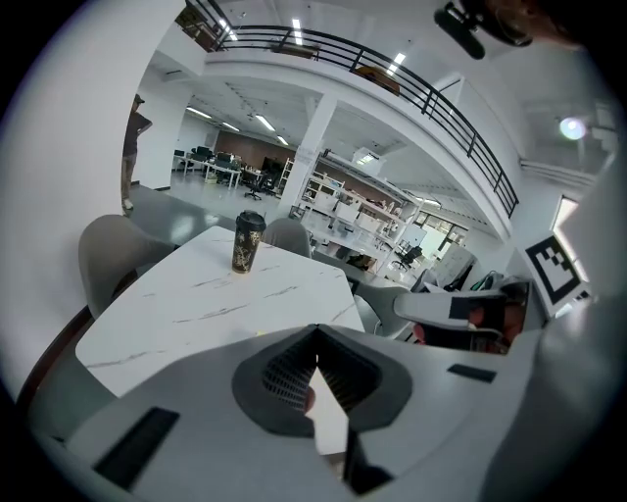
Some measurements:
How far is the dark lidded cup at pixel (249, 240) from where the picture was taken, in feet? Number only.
1.3
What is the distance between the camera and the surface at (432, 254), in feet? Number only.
15.0
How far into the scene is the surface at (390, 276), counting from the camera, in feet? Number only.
12.4
